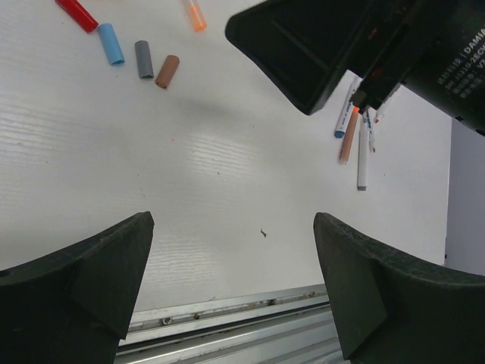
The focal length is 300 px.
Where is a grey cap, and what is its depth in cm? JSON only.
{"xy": [142, 48], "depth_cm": 25.8}
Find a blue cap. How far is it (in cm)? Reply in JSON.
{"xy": [114, 52], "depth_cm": 24.4}
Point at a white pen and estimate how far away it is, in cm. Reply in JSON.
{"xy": [364, 127], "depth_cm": 46.3}
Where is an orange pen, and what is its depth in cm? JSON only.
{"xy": [194, 17], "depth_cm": 29.0}
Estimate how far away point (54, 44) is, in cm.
22.4
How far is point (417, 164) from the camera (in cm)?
56.8
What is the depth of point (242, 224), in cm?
33.1
